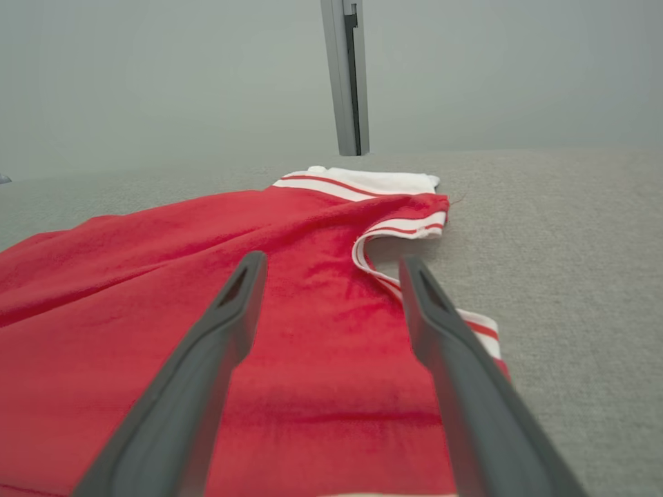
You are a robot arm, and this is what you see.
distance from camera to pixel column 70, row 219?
34.2 cm
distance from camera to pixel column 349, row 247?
22.2 cm
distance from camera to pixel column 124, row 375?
18.1 cm
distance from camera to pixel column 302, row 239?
23.1 cm
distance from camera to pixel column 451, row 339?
7.7 cm
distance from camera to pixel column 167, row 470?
5.3 cm
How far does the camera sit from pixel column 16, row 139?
84.0 cm
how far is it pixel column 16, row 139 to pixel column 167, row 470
114.8 cm
